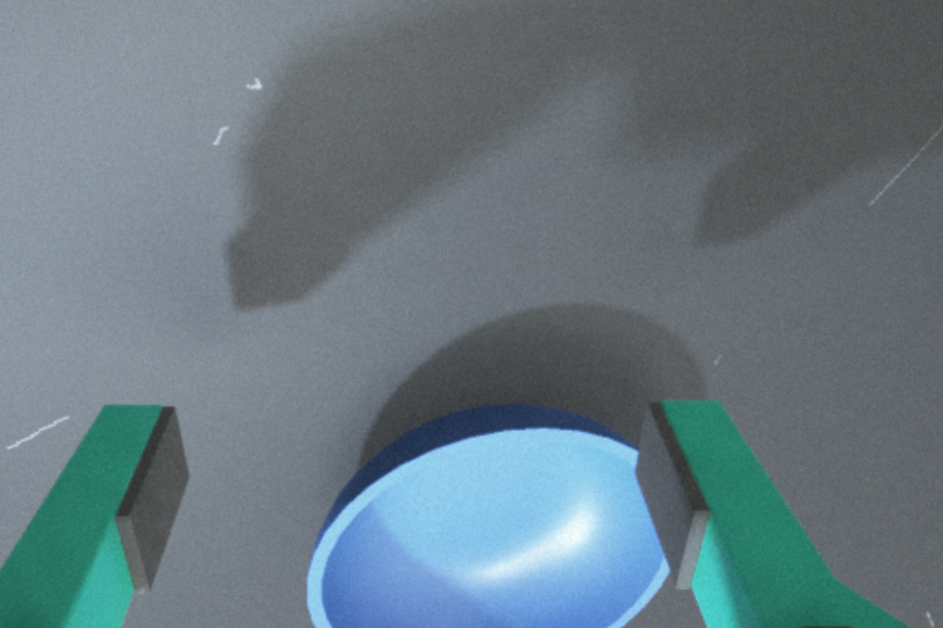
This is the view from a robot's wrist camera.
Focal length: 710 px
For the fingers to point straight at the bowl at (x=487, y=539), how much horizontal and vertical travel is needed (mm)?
20mm right; 70mm down
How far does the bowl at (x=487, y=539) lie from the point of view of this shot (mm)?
183mm
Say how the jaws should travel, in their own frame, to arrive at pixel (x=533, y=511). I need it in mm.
31mm right; 62mm down; 37mm forward
